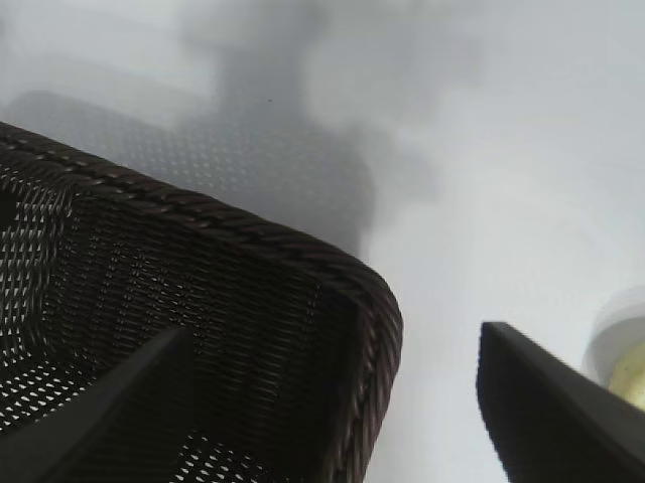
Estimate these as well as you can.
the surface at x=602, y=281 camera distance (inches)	11.2
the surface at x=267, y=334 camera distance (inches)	12.2
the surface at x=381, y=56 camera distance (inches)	12.4
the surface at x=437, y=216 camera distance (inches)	12.2
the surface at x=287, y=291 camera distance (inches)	12.1
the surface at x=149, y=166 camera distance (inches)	13.4
